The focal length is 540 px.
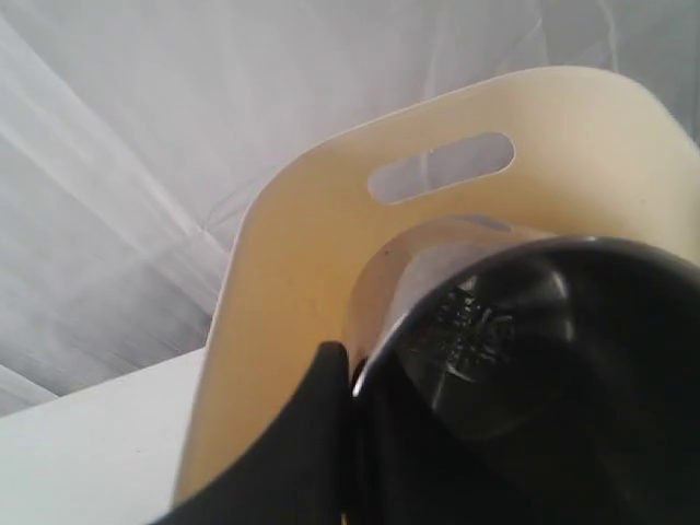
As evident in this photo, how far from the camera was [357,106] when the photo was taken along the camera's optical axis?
14.35 inches

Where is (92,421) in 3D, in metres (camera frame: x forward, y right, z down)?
(0.419, -0.197, 0.141)

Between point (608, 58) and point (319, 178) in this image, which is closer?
point (319, 178)

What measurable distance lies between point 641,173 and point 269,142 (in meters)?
0.23

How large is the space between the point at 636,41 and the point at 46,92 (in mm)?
374

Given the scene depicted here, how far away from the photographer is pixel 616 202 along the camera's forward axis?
0.800 feet

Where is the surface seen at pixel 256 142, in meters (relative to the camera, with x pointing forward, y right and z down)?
(0.374, -0.064, -0.066)

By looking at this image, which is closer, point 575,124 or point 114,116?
point 575,124

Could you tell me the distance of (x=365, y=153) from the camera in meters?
0.27

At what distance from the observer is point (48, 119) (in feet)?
1.13

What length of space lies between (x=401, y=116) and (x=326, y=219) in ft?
0.21

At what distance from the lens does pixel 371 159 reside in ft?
0.90

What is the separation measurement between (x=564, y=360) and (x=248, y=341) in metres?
0.12

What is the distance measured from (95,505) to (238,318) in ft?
0.79

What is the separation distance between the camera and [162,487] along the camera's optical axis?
358mm

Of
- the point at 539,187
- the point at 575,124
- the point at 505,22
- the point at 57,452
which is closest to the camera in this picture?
the point at 575,124

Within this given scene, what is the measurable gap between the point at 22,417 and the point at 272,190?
0.35 meters

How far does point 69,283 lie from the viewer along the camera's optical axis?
1.471 ft

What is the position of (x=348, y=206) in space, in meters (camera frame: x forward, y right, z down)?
(0.285, 0.000, -0.017)

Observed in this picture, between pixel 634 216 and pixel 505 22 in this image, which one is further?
pixel 505 22

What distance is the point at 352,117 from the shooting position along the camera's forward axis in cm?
36.9

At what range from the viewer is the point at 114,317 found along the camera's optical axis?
483 mm

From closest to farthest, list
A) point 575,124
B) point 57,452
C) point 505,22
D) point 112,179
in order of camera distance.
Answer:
point 575,124 → point 505,22 → point 112,179 → point 57,452
